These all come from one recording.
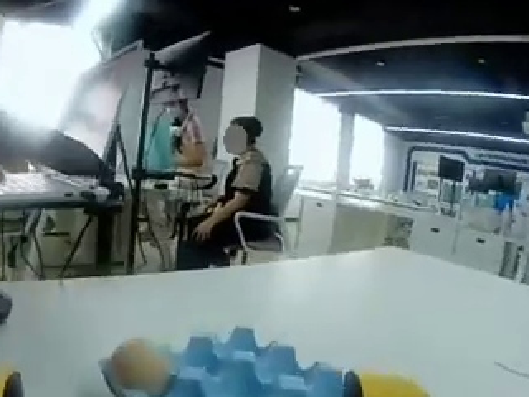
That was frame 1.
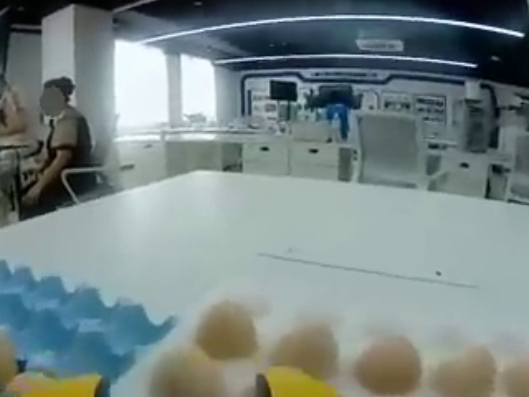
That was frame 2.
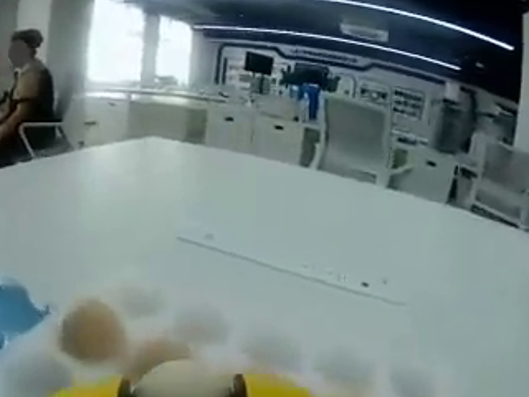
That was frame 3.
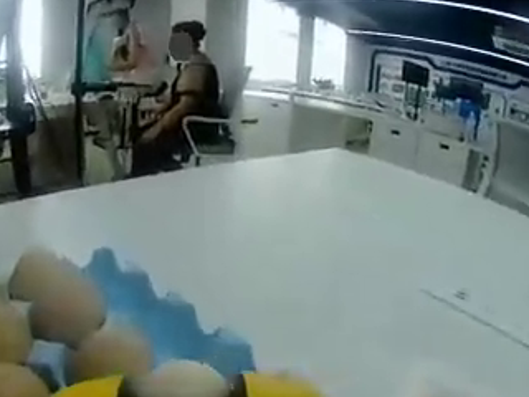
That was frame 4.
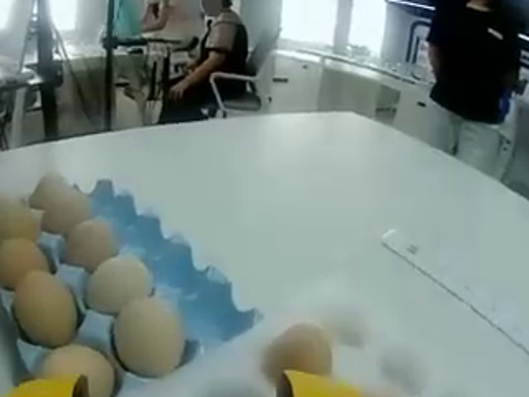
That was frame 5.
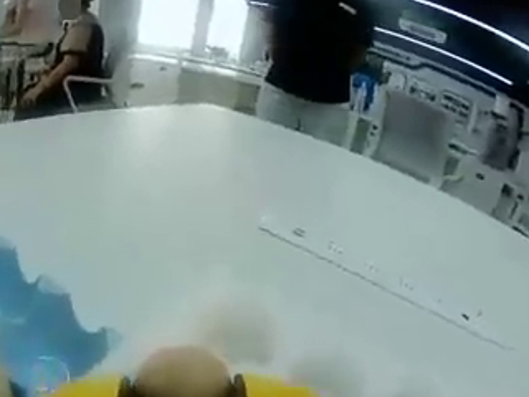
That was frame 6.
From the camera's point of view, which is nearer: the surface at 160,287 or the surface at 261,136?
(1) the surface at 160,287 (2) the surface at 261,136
(1)
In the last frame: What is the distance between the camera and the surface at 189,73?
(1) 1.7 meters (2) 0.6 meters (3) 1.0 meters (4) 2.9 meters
(4)
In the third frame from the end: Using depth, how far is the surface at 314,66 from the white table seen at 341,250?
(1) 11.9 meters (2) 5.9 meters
(2)
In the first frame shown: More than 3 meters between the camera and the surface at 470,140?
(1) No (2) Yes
(2)
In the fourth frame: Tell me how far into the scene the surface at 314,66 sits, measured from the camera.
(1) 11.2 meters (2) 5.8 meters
(2)
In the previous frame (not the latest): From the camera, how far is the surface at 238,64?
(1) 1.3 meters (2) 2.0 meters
(2)
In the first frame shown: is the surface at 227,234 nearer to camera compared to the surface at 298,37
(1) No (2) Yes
(2)
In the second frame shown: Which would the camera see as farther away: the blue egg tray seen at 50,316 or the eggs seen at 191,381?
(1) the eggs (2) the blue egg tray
(2)
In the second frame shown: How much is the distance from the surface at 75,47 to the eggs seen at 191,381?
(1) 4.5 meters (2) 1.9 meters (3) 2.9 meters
(1)
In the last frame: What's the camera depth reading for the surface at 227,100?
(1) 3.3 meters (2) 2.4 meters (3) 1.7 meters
(1)
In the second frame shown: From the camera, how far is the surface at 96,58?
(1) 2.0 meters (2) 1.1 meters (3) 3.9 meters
(3)
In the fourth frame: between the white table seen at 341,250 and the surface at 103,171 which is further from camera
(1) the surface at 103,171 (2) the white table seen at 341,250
(1)
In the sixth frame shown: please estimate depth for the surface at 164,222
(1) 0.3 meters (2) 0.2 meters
(1)
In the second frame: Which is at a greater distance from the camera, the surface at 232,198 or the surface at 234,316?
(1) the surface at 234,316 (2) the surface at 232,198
(2)
